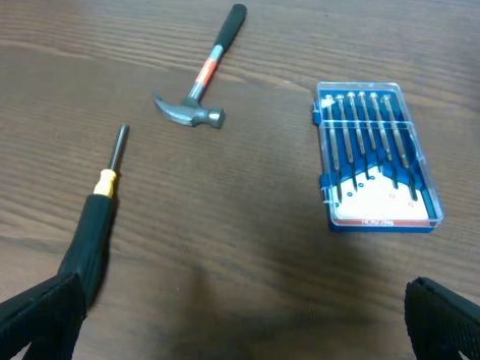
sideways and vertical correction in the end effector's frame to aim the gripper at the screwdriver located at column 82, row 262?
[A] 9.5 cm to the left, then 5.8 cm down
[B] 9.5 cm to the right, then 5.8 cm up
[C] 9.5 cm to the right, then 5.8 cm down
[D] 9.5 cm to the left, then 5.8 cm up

[A]

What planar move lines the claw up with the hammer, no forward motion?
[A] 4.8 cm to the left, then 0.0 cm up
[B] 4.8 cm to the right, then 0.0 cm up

[A]

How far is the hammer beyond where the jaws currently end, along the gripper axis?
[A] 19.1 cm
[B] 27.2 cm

[A]

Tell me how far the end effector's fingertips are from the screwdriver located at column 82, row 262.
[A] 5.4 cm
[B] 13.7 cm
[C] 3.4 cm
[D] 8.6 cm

[B]

